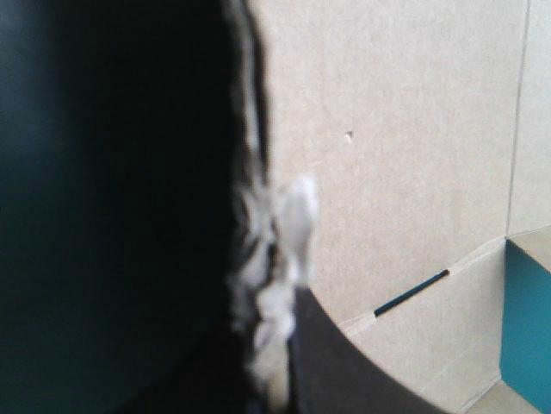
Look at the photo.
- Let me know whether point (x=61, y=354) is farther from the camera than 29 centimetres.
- Nope
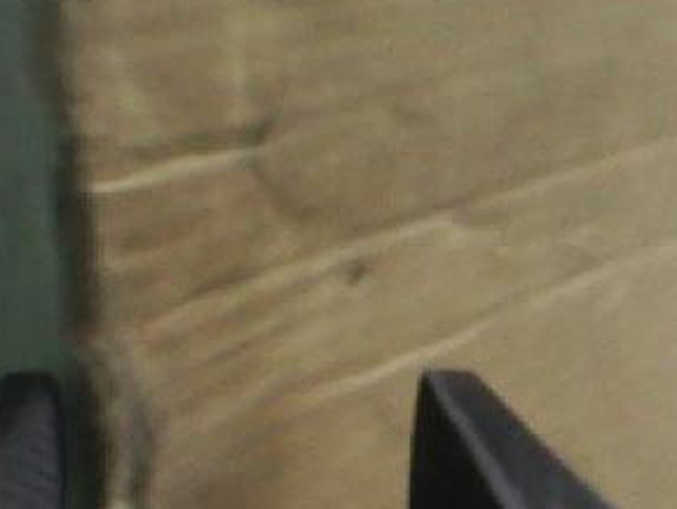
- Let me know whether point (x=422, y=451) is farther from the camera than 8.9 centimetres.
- Yep
